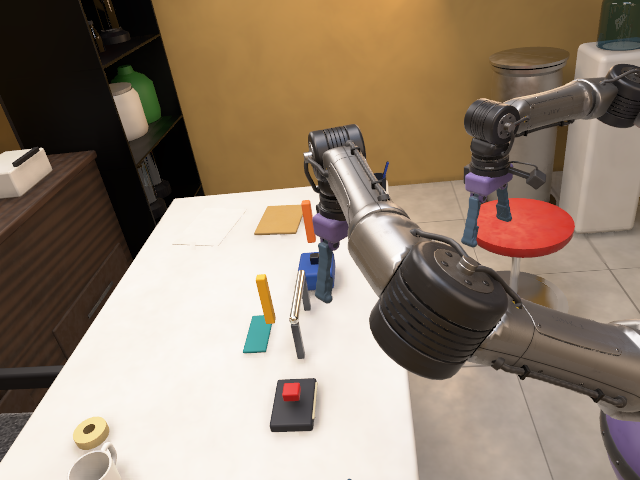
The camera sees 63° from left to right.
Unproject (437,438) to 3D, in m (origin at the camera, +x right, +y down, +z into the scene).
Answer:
(0.423, 0.715, 1.872)

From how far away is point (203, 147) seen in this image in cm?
358.5

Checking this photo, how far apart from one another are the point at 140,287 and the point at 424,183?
96.13 inches

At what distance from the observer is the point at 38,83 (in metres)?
2.475

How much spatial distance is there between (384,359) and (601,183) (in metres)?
2.021

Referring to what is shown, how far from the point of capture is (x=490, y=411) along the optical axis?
194.1 centimetres

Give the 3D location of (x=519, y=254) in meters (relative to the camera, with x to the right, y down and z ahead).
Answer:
(0.732, 0.053, 1.909)

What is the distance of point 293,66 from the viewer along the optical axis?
3257 millimetres

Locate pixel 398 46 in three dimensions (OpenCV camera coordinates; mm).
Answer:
(476, -1173, 3154)

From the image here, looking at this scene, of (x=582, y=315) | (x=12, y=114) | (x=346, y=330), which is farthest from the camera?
(x=12, y=114)

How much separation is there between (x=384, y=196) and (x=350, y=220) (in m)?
0.050

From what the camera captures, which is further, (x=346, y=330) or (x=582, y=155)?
(x=582, y=155)

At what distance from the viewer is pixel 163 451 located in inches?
42.24

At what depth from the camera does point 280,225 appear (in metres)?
1.806

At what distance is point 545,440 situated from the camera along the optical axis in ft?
5.936

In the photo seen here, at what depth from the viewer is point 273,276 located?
1563 mm

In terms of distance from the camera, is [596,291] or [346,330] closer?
[346,330]

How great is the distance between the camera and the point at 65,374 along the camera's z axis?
51.68 inches

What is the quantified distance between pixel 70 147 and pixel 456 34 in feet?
7.409

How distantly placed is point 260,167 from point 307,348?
2.512 m

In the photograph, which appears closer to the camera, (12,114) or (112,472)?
(112,472)

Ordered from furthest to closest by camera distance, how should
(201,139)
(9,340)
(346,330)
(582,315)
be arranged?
1. (201,139)
2. (582,315)
3. (9,340)
4. (346,330)

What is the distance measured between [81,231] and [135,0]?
4.775 ft
